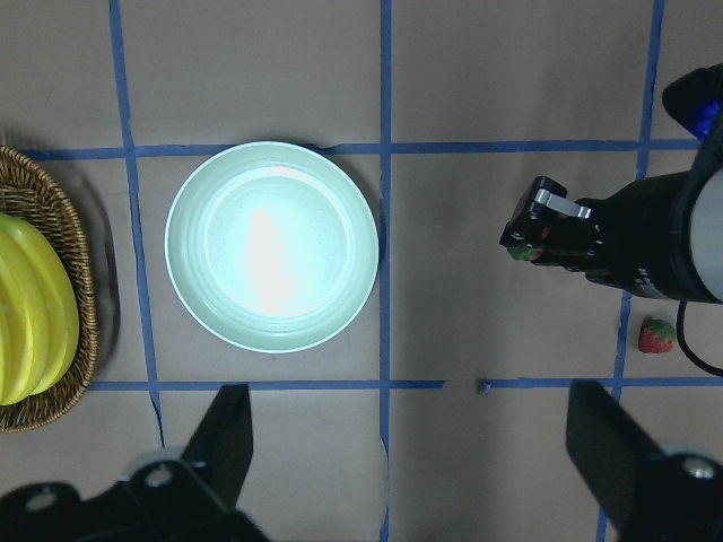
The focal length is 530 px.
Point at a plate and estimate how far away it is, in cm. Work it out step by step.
Pixel: (272, 242)
Endpoints: (165, 247), (377, 247)
Span in the image = 377 - 165 = 212 px
True span ≈ 19.5 cm
Distance from the camera = focal length * true span / span in the image = 530 * 19.5 / 212 = 48.8 cm
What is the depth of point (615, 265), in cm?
30.6
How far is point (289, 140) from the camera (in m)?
0.48
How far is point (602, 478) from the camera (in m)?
0.12
